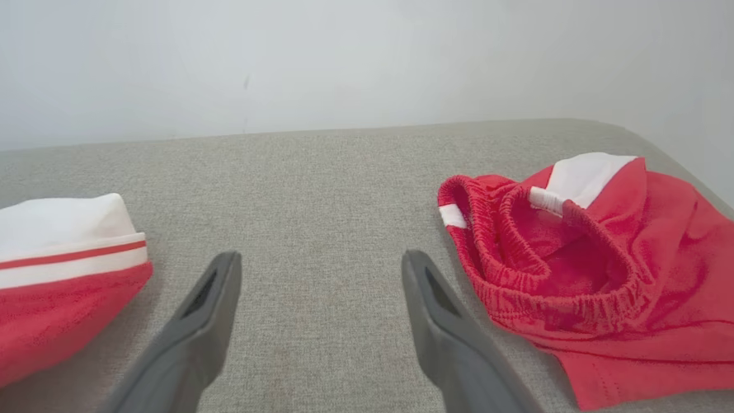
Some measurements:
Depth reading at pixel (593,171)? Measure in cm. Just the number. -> 26.2
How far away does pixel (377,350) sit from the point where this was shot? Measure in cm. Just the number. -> 20.6
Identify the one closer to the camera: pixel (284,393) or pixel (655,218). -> pixel (284,393)
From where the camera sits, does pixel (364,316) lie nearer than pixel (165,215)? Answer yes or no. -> yes
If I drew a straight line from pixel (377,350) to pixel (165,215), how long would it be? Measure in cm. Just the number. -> 17.9
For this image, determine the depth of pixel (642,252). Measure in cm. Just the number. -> 21.4
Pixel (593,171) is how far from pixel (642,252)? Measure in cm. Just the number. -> 6.6
